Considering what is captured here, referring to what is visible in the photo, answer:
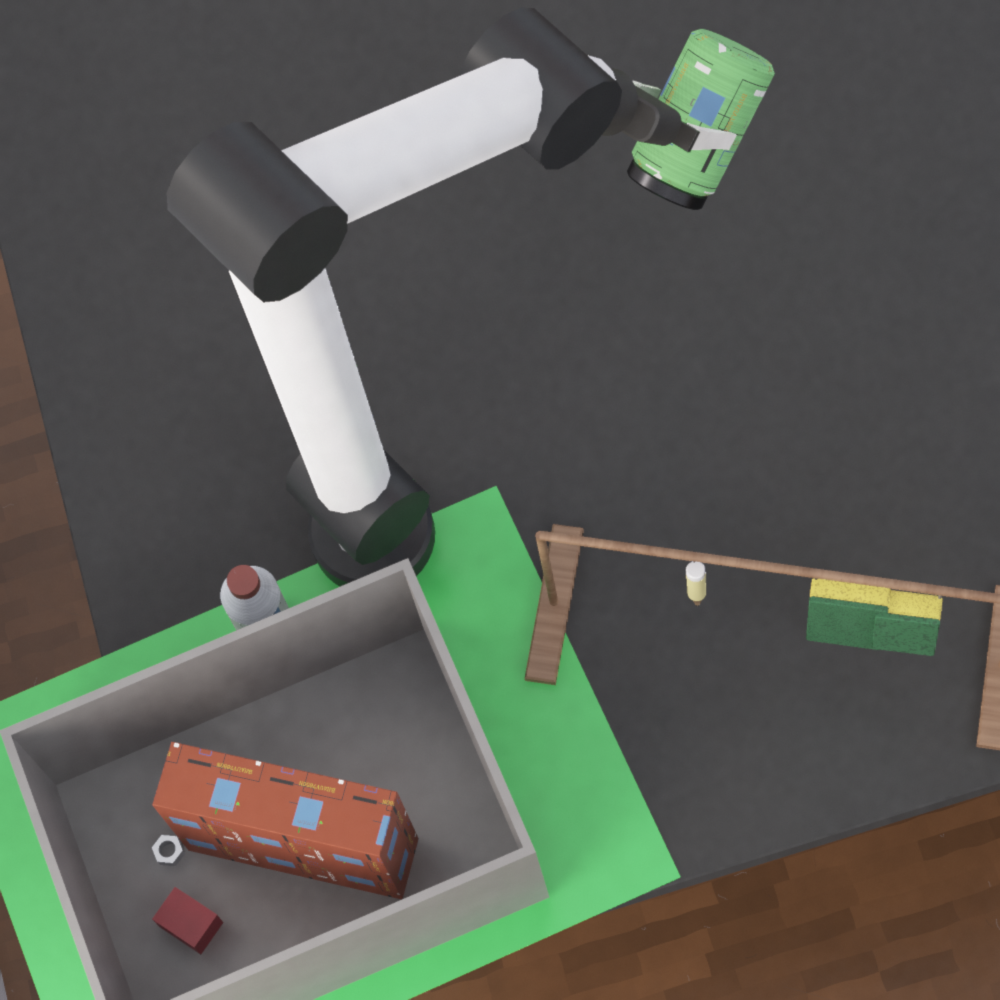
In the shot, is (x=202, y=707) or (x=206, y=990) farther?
(x=202, y=707)

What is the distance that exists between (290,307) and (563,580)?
0.599m

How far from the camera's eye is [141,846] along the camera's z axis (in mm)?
2508

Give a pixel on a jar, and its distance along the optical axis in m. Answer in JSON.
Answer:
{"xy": [703, 99], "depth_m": 2.406}

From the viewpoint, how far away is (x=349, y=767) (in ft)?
8.264

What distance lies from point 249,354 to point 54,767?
47.7 centimetres

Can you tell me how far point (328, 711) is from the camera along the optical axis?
8.338 feet

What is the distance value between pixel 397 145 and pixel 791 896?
154.1 cm

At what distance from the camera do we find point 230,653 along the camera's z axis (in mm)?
2421

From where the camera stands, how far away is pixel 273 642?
2.440m

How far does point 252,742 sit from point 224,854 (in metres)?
0.118

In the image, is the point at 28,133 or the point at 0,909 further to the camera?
the point at 0,909

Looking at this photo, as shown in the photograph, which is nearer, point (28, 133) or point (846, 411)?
point (846, 411)

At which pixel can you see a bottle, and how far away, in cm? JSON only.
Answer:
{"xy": [251, 595], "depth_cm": 247.5}

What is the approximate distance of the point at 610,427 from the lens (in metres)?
2.630

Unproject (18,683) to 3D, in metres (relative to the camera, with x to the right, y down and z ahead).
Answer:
(-0.637, 0.243, 3.497)

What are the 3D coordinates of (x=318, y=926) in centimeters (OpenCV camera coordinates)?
(-16.9, 39.7, 246.4)

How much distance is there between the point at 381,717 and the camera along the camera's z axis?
253.5cm

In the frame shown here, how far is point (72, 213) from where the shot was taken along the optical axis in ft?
9.102
